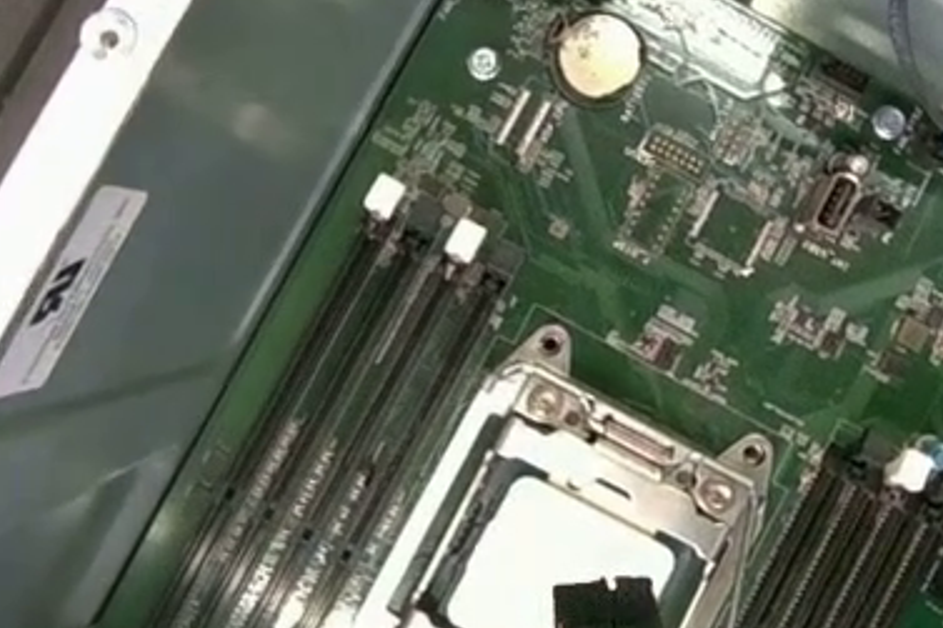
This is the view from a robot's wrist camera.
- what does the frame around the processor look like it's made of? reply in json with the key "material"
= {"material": "metal"}
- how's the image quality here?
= it's a bit soft and blurry, with some bright areas blown out to white.
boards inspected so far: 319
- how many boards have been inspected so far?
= 319 boards have been inspected so far.
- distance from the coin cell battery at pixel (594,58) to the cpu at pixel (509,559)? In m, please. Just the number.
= 0.118
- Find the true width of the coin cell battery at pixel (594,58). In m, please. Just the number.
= 0.021
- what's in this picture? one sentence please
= it's a close look down at a green computer motherboard with a processor in its socket, long memory slots on both sides and a round coin cell near the top.
